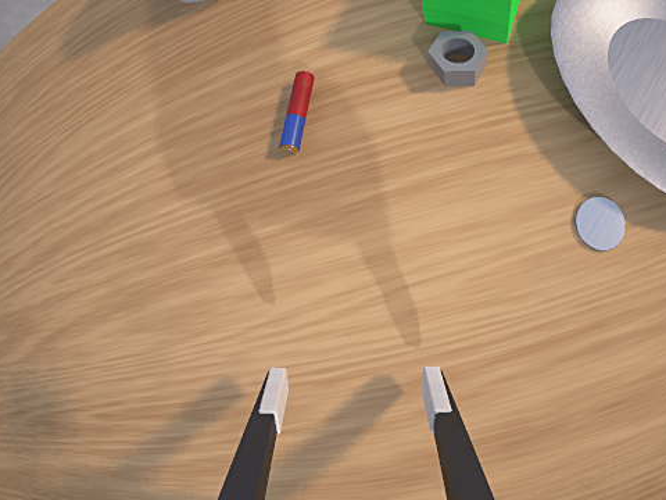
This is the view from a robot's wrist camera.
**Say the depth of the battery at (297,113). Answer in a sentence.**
The camera is 19.9 cm from the battery at (297,113).

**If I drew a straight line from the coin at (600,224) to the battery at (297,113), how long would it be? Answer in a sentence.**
My estimate is 15.3 cm.

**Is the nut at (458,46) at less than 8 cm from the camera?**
No

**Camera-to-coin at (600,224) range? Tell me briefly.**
About 15.6 cm.

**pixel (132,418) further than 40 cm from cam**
No

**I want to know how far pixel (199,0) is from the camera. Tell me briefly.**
Approximately 25.7 cm.

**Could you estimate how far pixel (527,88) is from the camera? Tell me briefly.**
Around 17.8 cm.

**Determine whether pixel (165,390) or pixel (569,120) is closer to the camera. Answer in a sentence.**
That's pixel (569,120).

